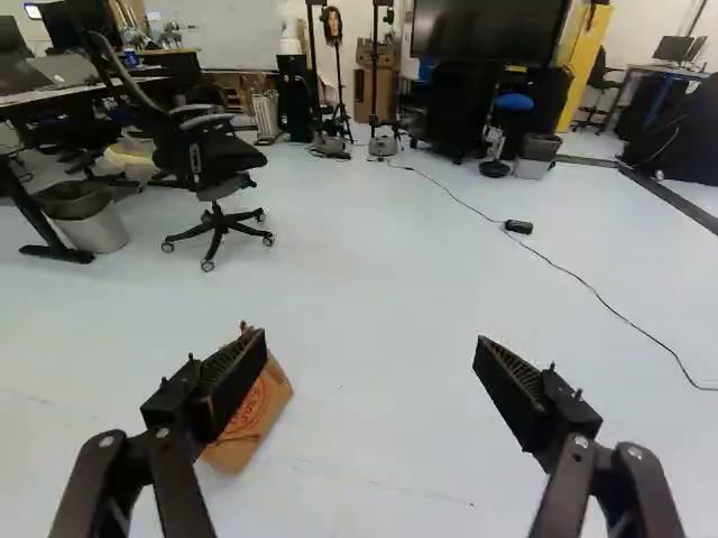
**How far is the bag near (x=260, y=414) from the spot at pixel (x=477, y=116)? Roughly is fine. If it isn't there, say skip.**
About 3.2 metres

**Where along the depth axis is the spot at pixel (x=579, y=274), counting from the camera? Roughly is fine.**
About 1.6 metres

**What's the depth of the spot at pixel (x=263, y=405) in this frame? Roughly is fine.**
About 0.9 metres

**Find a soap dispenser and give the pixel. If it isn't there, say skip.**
skip

